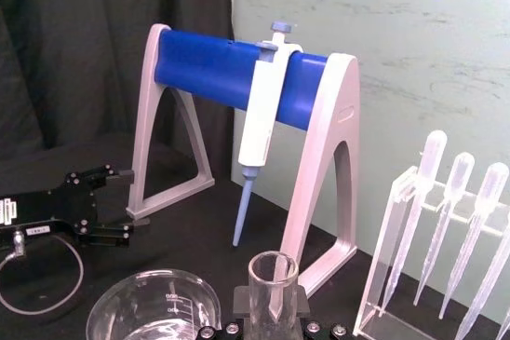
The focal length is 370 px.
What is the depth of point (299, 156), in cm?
95.8
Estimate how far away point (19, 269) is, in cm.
47.0
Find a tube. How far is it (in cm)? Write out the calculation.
Pixel: (274, 301)
Edges: (250, 311), (296, 311)
Apparent size = 296 - 250 = 46 px
Physical size: about 1.7 cm
Depth = focal length * physical size / apparent size = 370 * 1.7 / 46 = 13.7 cm
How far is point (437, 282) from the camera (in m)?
0.786
